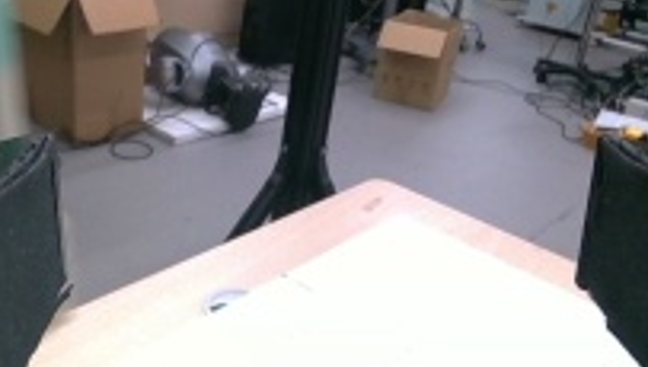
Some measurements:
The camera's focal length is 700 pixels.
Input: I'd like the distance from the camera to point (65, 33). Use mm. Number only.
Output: 2100
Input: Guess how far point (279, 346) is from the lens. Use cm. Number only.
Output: 53.9
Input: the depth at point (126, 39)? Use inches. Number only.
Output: 87.4
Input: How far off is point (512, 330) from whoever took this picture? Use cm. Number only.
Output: 61.4
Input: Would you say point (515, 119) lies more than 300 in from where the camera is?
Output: no
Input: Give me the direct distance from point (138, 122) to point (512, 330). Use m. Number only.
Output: 2.006
